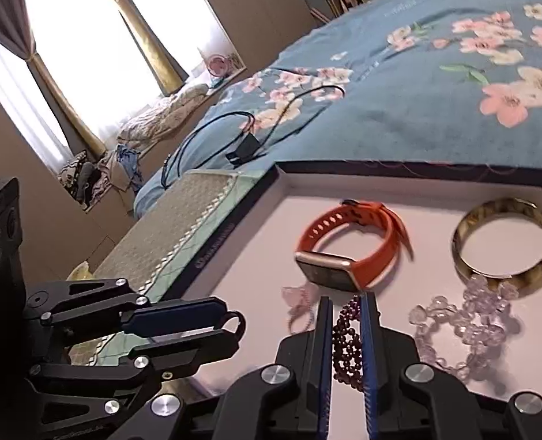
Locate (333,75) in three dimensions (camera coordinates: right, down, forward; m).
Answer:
(0.151, -0.378, 0.858)

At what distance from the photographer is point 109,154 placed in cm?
216.8

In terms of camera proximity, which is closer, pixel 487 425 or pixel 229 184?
pixel 487 425

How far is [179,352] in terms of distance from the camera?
0.163 m

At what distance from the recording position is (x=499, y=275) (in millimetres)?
148

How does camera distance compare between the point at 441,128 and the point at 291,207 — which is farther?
the point at 441,128

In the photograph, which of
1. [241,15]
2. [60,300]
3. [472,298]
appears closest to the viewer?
[472,298]

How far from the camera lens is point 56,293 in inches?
7.84

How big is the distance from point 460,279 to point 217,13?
2.555 metres

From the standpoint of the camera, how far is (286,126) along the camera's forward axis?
0.755 metres

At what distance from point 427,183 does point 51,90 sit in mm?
2472

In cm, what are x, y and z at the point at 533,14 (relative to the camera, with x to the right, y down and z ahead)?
(51.1, -43.5, 48.4)

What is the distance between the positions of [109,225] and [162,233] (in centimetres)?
182.6

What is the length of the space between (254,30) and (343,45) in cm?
163.7

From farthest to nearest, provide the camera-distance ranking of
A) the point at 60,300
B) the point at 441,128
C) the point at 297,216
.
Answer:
1. the point at 441,128
2. the point at 297,216
3. the point at 60,300

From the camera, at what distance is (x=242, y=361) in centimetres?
21.8

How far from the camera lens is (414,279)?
0.624ft

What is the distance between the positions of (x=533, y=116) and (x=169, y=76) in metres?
2.528

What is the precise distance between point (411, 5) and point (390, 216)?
909mm

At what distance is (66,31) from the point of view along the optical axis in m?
1.926

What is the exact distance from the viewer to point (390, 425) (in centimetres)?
6.5

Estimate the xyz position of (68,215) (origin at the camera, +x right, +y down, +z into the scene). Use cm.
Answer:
(-122.0, -2.5, 187.1)

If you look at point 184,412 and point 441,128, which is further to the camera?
point 441,128
